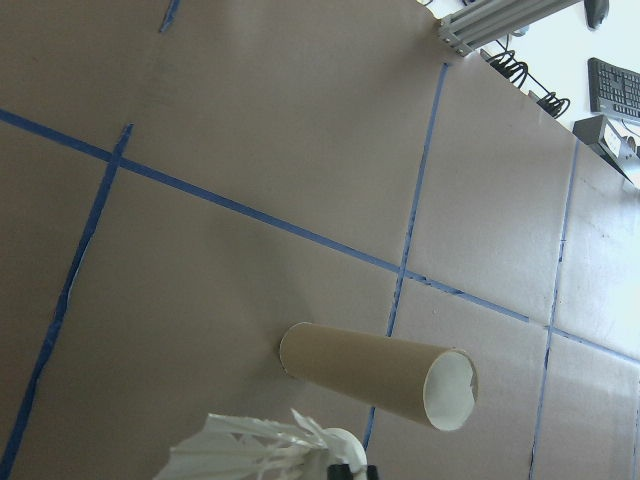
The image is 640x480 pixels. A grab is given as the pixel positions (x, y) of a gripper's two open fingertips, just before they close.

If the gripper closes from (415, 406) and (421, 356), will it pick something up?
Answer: No

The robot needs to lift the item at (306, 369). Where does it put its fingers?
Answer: [[412, 433], [432, 332]]

